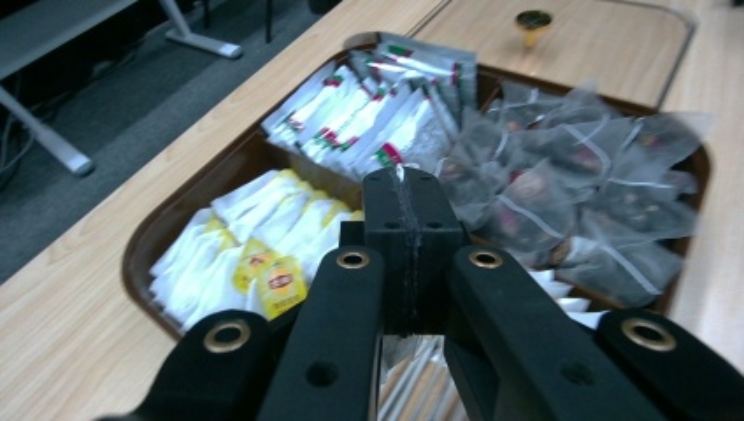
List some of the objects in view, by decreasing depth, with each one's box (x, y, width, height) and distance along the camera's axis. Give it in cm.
- small gold cup: [516, 11, 37, 38]; 34.5 cm
- brown plastic tray: [123, 35, 588, 304]; 26.9 cm
- yellow tea bag packet: [204, 212, 35, 39]; 25.5 cm
- mesh tea bag: [484, 81, 79, 51]; 24.1 cm
- mesh tea bag: [537, 82, 84, 46]; 22.2 cm
- yellow tea bag packet: [233, 239, 46, 56]; 21.6 cm
- mesh tea bag: [633, 112, 78, 56]; 20.9 cm
- yellow tea bag packet: [256, 256, 51, 63]; 20.8 cm
- mesh tea bag: [512, 119, 121, 70]; 20.6 cm
- mesh tea bag: [433, 158, 62, 74]; 20.2 cm
- mesh tea bag: [479, 160, 97, 107]; 18.8 cm
- mesh tea bag: [556, 210, 125, 97]; 17.5 cm

